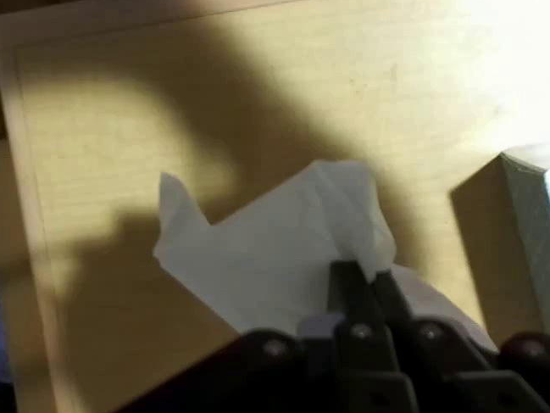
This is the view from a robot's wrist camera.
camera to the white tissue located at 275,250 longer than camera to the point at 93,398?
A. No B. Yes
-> A
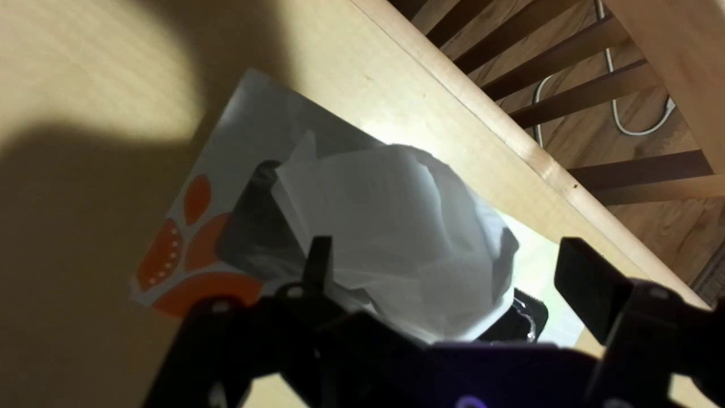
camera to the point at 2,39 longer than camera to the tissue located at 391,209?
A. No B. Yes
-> B
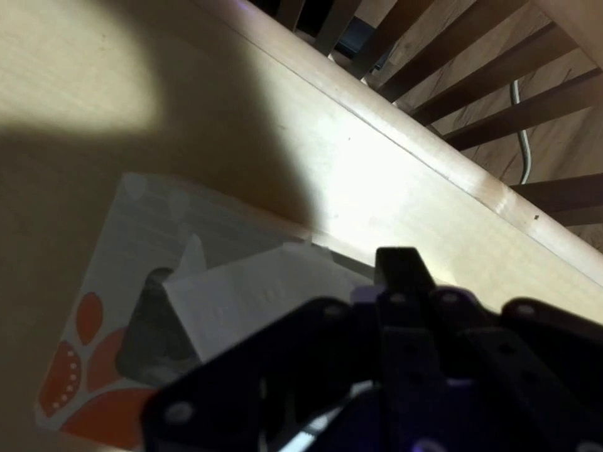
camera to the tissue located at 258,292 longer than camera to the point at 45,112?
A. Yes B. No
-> B
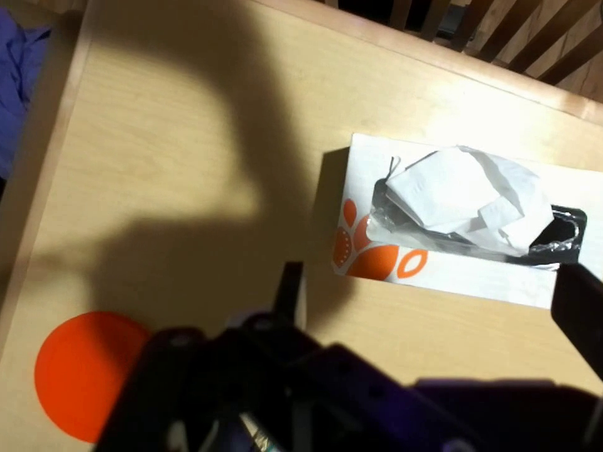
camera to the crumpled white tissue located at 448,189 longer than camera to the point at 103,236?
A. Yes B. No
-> B
